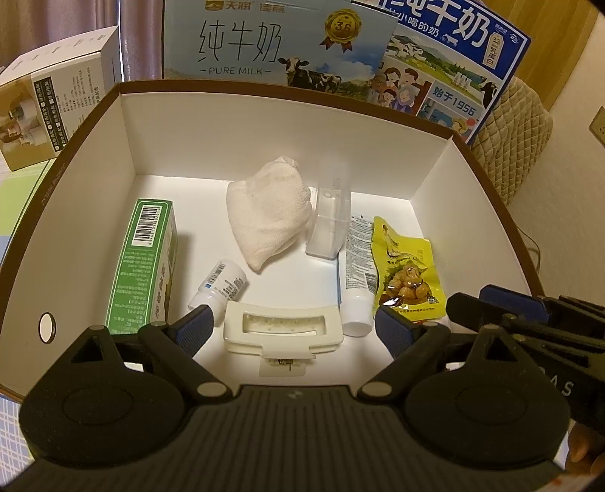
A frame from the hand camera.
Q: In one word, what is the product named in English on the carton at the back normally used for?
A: Drinking
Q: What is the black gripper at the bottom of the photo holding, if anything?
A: It isn't holding anything.
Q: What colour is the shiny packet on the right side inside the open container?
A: The shiny packet is yellow.
Q: At what distance from the camera does point x=221, y=72 appear in cm?
A: 27.3 centimetres
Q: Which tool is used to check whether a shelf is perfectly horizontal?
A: A spirit level
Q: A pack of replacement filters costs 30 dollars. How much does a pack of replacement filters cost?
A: 30 dollars
